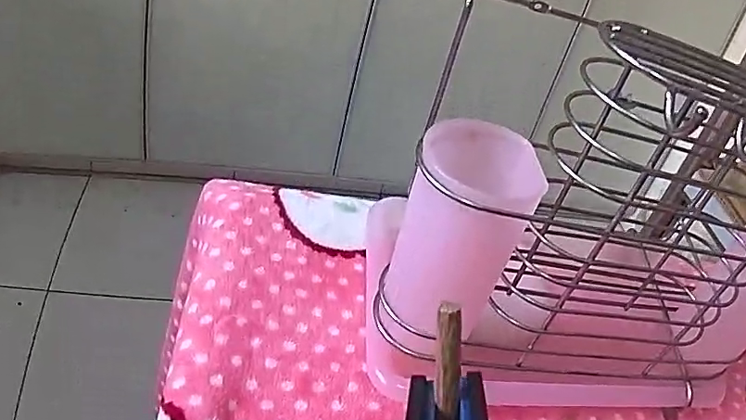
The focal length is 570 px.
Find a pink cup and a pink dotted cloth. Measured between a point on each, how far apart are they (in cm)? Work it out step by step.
Pink cup: pixel (454, 249), depth ≈ 27.2 cm
Pink dotted cloth: pixel (264, 388), depth ≈ 32.2 cm
Gap in the image plane ≈ 13.9 cm
Depth gap = 32.2 - 27.2 = 5.0 cm
Total distance = √(gap in the image plane² + depth gap²) = √(13.9² + 5.0²) = 14.8 cm
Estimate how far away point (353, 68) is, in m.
1.01
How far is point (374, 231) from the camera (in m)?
0.41
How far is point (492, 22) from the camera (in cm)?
100.1
